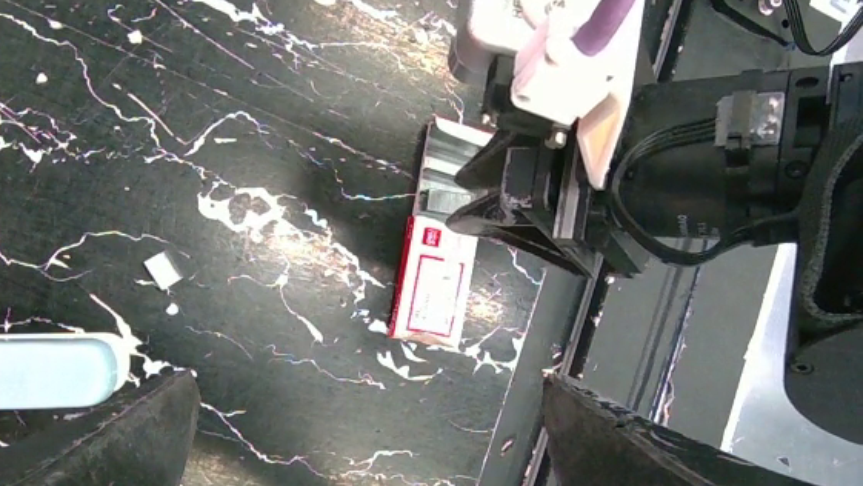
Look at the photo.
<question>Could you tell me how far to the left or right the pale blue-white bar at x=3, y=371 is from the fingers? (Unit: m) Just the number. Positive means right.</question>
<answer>-0.149</answer>
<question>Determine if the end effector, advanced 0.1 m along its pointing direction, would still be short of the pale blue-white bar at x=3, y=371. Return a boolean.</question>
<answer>false</answer>
